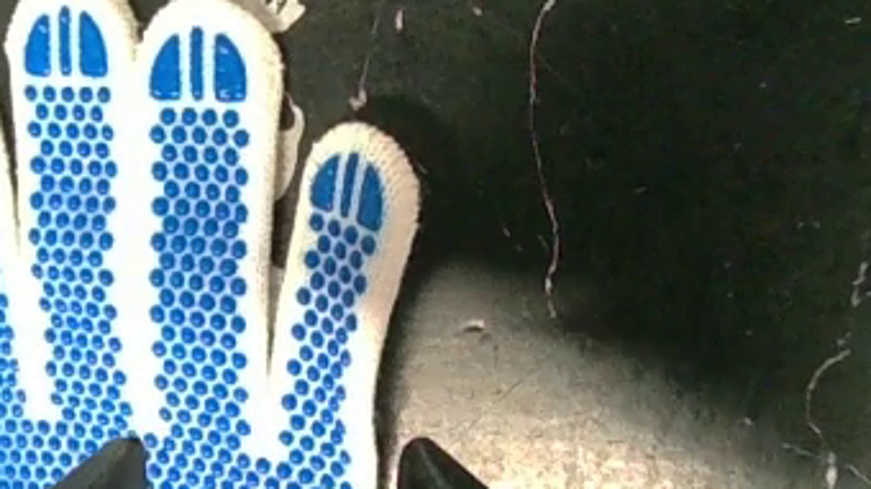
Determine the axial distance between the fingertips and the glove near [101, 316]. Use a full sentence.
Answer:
The approach depth from the fingertips to the glove near [101, 316] is about 5.1 centimetres.
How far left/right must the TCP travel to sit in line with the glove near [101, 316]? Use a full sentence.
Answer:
The lateral move that lines the hand up with the glove near [101, 316] is 3.5 centimetres to the left.
